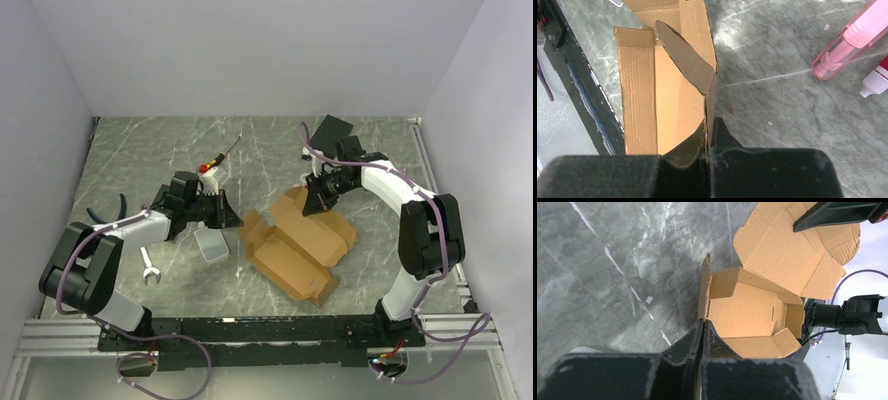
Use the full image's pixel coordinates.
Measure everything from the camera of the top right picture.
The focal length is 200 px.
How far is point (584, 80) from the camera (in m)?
0.398
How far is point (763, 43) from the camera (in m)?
0.206
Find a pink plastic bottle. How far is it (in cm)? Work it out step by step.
Position in the image: (863, 28)
Edges: (853, 18), (873, 44)
Span in the image = sqrt((873 - 853)^2 + (44 - 18)^2) = 33 px
Real span: about 2.5 cm
Distance from the camera = focal length * real span / span in the image = 200 * 2.5 / 33 = 15.2 cm
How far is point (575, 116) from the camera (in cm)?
44.5
